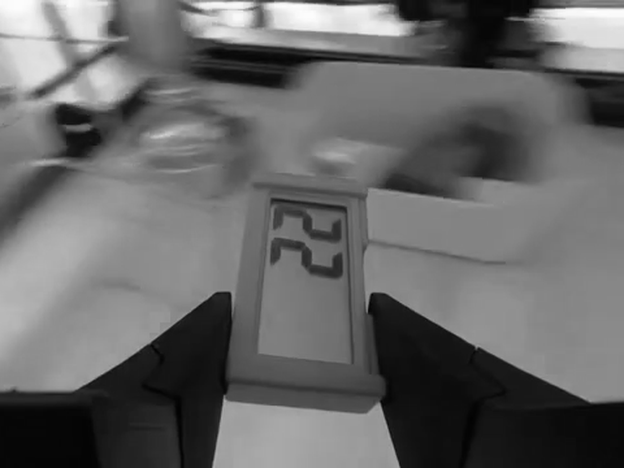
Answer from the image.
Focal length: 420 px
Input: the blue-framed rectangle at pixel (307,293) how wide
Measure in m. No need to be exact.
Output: Around 0.03 m.
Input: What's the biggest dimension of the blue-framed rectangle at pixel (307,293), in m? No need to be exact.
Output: Around 0.06 m.
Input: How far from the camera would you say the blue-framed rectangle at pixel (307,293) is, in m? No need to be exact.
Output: Around 0.10 m.
